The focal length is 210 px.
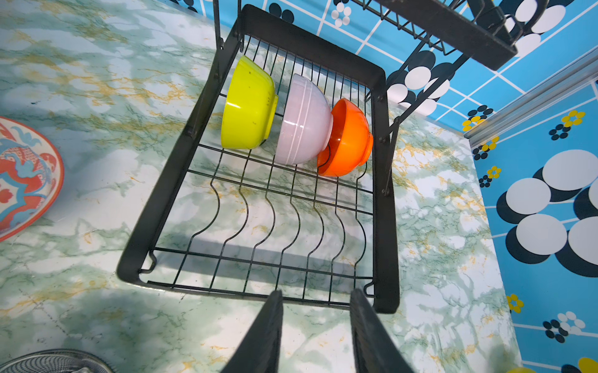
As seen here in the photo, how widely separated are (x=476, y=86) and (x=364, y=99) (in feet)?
0.866

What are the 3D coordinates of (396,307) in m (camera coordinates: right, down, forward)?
(0.102, 0.140, 0.250)

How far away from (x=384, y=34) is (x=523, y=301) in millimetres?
566

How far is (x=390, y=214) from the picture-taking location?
30.2cm

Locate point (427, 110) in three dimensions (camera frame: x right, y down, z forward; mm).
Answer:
(307, -178, 554)

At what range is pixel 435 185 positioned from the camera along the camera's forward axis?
455 mm

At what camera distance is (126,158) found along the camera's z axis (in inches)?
10.62

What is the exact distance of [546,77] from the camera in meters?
0.437

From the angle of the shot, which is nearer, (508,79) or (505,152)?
(508,79)

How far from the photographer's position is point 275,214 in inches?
12.18

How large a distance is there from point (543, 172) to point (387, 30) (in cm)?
42.4

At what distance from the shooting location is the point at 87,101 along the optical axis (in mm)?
278

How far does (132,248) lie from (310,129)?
209 millimetres

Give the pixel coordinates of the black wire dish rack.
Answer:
(170, 181)

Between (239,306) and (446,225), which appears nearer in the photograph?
(239,306)

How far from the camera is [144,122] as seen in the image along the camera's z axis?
11.58 inches

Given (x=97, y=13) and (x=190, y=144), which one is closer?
(x=190, y=144)

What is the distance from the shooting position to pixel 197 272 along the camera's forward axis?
0.251m
